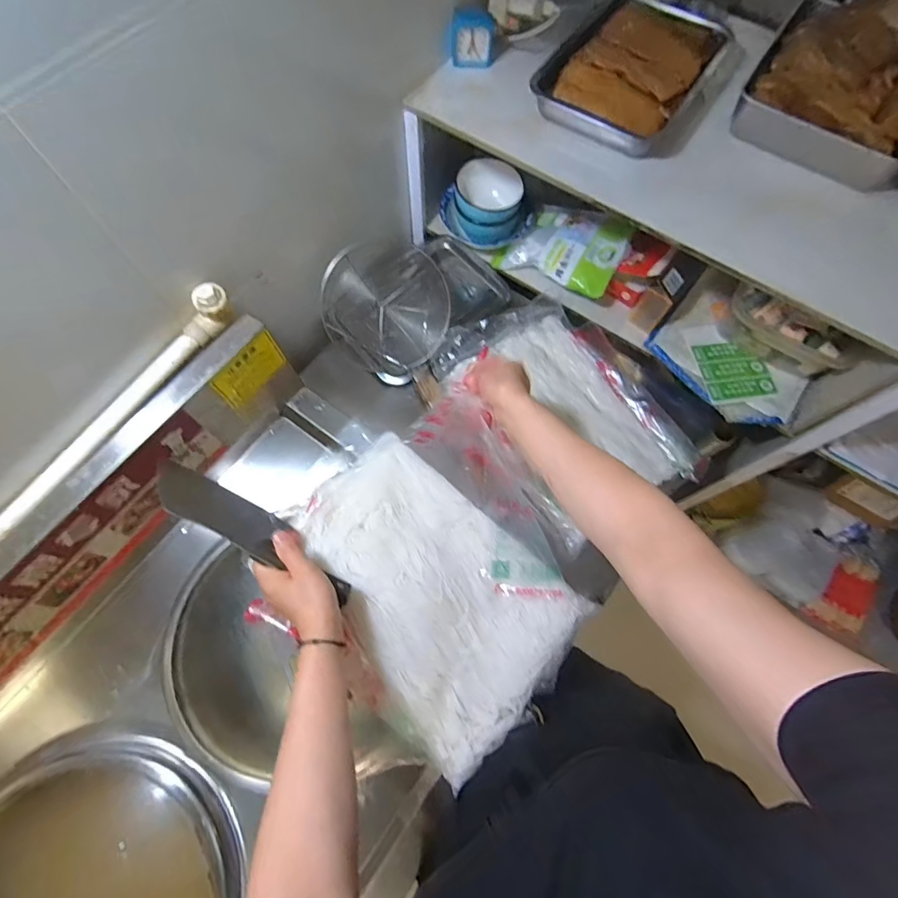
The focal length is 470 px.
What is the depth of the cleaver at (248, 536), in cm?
52.0
